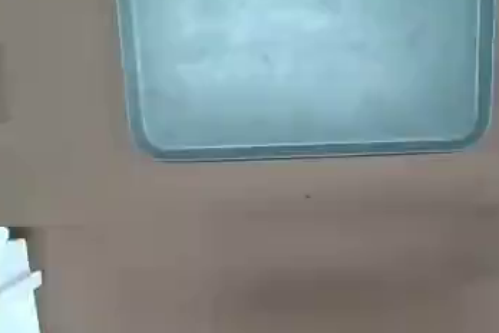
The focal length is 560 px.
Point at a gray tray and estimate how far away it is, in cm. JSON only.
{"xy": [306, 16], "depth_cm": 52.2}
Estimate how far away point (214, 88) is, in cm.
53.8
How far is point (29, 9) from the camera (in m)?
0.528
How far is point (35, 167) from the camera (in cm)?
56.2
